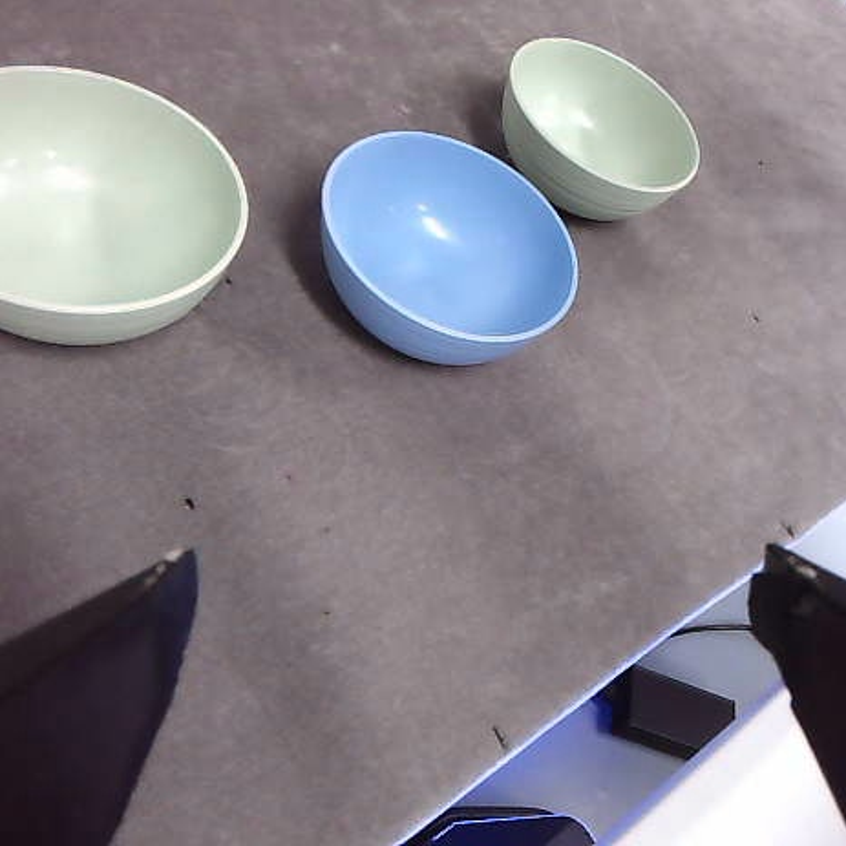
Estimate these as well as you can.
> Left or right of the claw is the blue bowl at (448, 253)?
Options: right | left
left
